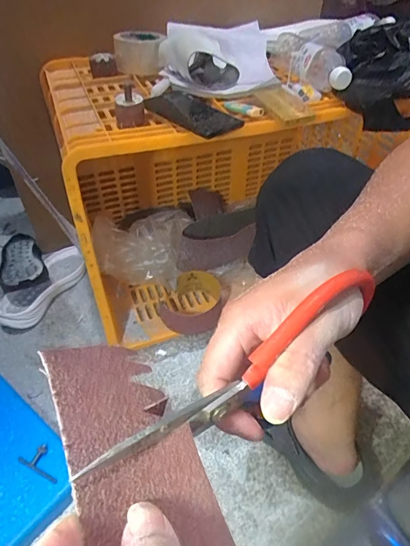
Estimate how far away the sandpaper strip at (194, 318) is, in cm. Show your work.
Endpoints: (158, 305), (223, 305)
True size ≈ 14.7 cm
Size in pixels = 223 - 158 = 65 px
Focal length ≈ 390 px
Depth = focal length × true size / size in pixels = 390 × 14.7 / 65 = 88.2 cm
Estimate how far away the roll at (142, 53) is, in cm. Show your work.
Endpoints: (113, 37), (165, 37)
True size ≈ 9.9 cm
Size in pixels = 165 - 113 = 52 px
Depth = focal length × true size / size in pixels = 390 × 9.9 / 52 = 74.2 cm
